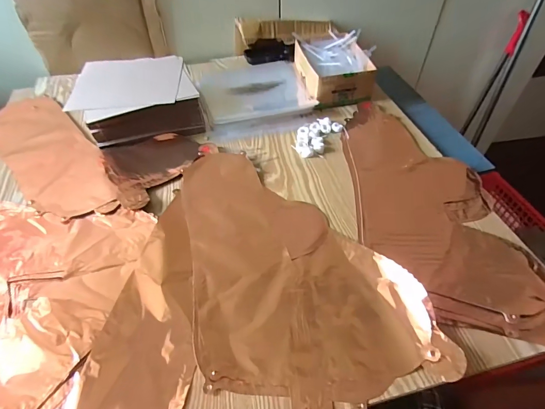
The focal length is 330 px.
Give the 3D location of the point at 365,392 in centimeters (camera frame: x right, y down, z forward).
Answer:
(9.5, 19.2, 33.3)

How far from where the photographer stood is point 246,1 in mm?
807

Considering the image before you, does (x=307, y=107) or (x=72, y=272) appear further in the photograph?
(x=307, y=107)

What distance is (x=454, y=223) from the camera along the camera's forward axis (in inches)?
18.87

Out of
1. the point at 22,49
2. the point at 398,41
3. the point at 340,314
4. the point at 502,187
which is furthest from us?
the point at 22,49

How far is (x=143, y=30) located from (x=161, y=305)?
0.69 m

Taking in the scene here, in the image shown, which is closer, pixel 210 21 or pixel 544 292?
pixel 544 292

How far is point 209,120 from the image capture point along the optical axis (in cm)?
65.9

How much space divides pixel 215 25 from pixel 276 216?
591mm

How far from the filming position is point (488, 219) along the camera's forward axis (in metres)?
0.49

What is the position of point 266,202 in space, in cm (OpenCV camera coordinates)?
(-1.0, -0.3, 51.1)

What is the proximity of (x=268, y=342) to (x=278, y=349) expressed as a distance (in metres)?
0.01

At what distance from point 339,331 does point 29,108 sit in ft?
2.52

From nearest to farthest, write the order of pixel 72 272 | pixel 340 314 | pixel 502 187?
pixel 340 314, pixel 72 272, pixel 502 187

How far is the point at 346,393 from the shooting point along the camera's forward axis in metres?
0.33

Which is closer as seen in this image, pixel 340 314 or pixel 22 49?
pixel 340 314

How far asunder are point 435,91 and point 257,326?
1072 millimetres

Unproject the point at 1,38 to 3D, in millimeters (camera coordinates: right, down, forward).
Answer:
(-912, -557, 1098)

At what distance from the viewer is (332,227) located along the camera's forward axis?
477 millimetres

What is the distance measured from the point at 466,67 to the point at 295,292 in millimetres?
1066

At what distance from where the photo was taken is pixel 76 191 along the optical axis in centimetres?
53.0

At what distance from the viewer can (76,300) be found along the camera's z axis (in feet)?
1.33

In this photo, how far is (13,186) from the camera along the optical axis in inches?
21.81
